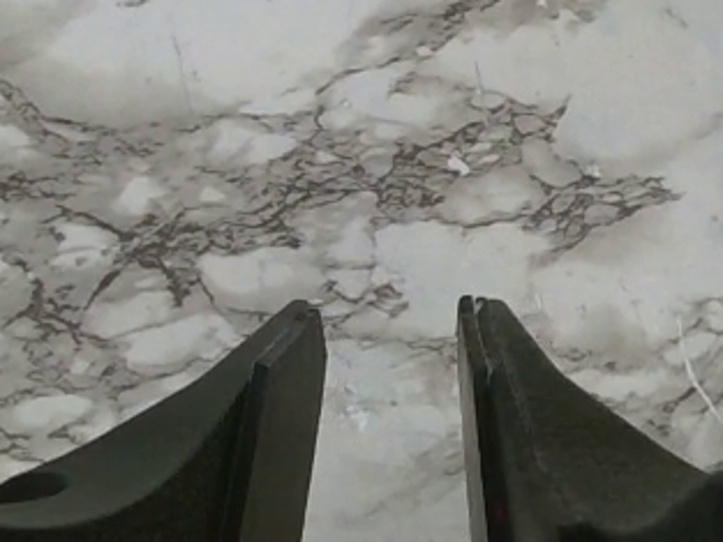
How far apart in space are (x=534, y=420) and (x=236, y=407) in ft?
0.10

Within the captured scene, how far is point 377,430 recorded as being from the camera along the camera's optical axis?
11.60 inches

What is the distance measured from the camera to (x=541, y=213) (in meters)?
0.33

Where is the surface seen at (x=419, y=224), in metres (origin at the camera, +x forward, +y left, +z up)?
(0.318, -0.021, 0.017)

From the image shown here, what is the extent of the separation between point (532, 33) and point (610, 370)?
0.14 m

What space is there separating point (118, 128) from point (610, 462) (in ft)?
0.83

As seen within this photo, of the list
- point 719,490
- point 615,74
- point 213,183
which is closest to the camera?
point 719,490

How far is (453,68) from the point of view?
13.37 inches

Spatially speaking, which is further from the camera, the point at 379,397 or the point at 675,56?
the point at 675,56

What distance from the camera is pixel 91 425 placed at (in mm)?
276

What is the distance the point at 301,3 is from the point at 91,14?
74mm

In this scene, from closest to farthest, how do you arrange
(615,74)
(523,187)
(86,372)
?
(86,372), (523,187), (615,74)

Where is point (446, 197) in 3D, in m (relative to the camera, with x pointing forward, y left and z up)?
(0.323, -0.031, 0.027)

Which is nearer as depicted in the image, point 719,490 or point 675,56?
point 719,490

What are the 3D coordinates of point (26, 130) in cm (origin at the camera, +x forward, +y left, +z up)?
(29.6, 10.7, 4.6)

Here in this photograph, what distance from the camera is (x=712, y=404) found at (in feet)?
1.06

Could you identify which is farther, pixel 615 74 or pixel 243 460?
pixel 615 74

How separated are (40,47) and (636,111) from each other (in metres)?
0.22

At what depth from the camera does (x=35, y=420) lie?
0.27 meters

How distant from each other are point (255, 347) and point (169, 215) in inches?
7.50

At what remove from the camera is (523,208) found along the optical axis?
0.33 m

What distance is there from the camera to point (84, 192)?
0.967ft

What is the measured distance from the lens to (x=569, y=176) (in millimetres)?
338
